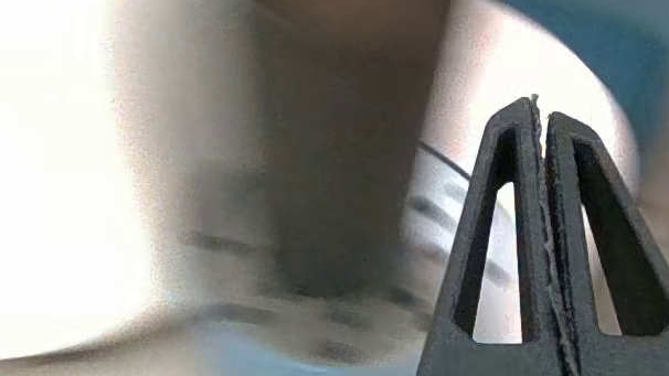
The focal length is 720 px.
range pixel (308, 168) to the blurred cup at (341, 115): 2.7 cm.
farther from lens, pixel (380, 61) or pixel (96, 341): Pixel (96, 341).
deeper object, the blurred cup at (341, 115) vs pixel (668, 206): Pixel (668, 206).
